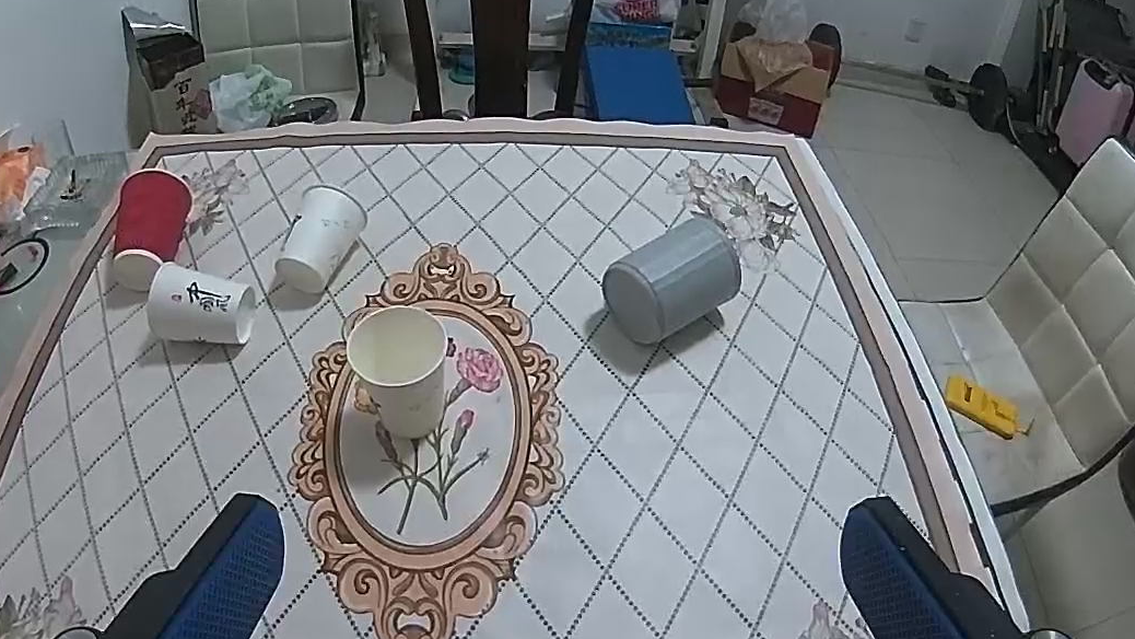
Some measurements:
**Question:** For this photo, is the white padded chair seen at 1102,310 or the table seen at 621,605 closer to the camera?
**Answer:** The closer one is the table.

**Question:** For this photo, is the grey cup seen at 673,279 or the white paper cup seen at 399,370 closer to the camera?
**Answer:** The closer one is the white paper cup.

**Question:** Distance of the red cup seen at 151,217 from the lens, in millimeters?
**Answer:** Roughly 588 millimeters from the viewpoint.

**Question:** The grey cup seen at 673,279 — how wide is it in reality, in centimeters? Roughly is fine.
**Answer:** Something like 7 centimeters.

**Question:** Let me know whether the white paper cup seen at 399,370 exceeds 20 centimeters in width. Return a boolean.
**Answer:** false

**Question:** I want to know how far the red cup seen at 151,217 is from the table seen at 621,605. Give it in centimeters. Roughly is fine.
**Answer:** My estimate is 56 centimeters.

